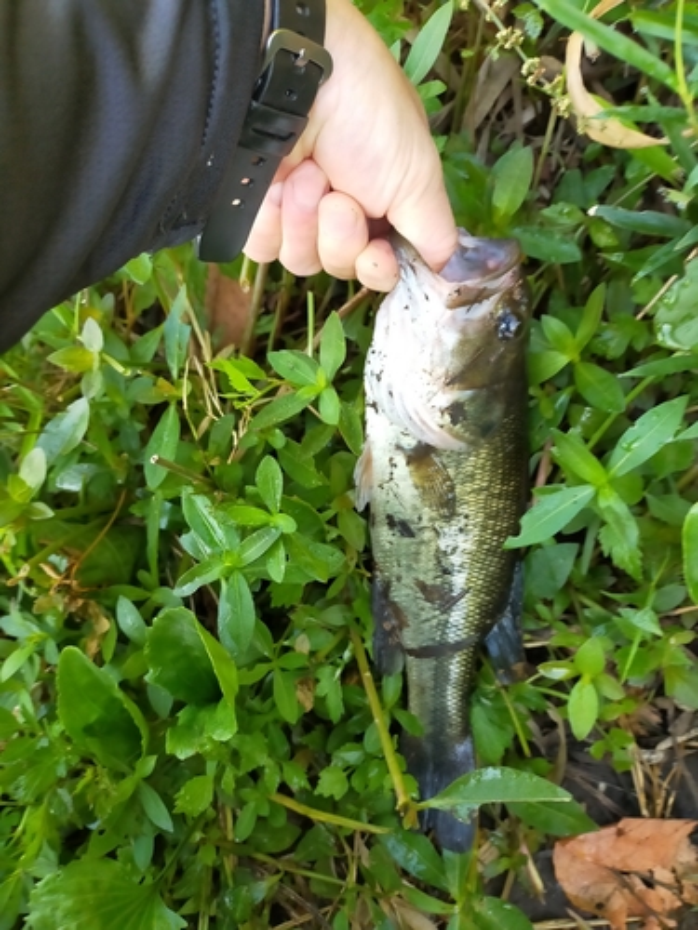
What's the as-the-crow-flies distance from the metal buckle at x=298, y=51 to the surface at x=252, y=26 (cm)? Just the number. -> 1.9
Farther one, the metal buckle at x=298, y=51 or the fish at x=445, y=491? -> fish
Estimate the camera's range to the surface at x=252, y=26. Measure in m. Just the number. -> 0.429
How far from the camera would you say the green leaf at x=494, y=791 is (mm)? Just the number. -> 545
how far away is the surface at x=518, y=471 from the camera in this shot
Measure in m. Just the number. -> 0.572
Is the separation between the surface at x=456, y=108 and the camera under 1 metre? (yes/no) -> yes
